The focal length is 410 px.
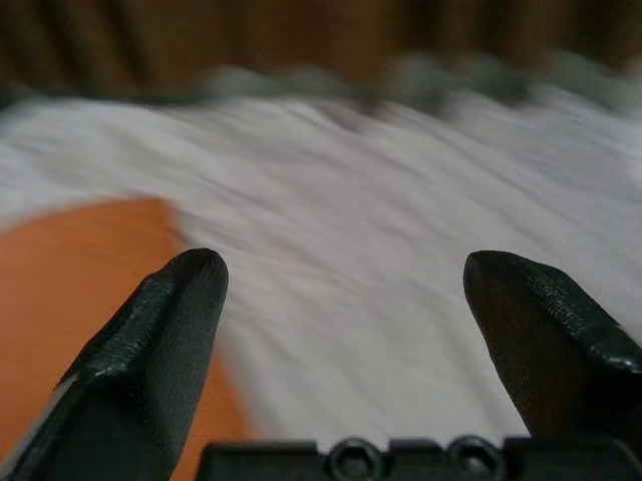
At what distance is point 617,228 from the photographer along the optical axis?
18.65 inches

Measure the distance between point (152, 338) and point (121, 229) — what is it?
418 mm

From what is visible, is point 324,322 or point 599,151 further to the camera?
point 599,151

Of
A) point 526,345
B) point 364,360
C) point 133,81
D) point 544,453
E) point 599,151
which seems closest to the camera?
point 544,453

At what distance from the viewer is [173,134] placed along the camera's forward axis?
2.563 ft

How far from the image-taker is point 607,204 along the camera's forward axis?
508 mm

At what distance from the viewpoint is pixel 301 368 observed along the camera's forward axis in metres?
0.38

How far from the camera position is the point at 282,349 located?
1.316 feet

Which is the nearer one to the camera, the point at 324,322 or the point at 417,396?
the point at 417,396

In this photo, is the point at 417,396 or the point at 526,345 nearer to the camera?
the point at 526,345

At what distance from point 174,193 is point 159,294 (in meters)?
0.58

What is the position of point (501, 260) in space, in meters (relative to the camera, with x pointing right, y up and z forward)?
(0.041, -0.005, 0.092)

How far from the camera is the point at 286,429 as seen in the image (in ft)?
1.11

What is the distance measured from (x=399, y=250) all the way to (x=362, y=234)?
0.176 feet

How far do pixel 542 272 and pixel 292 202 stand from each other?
1.690ft

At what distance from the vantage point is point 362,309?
432mm

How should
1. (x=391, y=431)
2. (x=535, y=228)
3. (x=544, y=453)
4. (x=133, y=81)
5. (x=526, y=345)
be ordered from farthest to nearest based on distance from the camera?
1. (x=133, y=81)
2. (x=535, y=228)
3. (x=391, y=431)
4. (x=526, y=345)
5. (x=544, y=453)

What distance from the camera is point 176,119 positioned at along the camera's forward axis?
824 mm

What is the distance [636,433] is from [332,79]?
2.741 ft

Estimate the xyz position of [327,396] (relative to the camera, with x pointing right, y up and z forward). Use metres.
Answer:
(0.008, -0.142, 0.358)

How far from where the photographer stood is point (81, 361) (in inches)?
2.39

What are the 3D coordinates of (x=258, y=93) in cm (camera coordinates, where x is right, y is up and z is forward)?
(-13.0, 30.5, 86.7)
